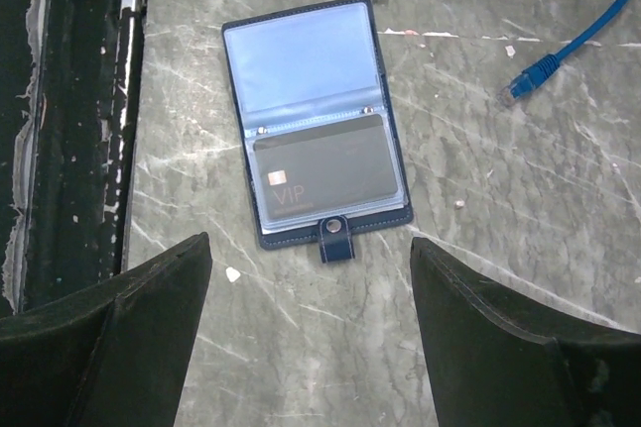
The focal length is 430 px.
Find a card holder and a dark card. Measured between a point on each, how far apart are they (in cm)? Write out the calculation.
Card holder: at (303, 52), depth ~ 28.0 cm
Dark card: at (326, 170), depth ~ 28.0 cm
Difference in the image plane ~ 7.9 cm
Depth difference = 28.0 - 28.0 = 0.0 cm
Distance = sqrt(difference in the image plane**2 + depth difference**2) = sqrt(7.9**2 + 0.0**2) = 7.9 cm
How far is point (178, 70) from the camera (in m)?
0.298
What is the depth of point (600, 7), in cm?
29.6
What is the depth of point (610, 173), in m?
0.291
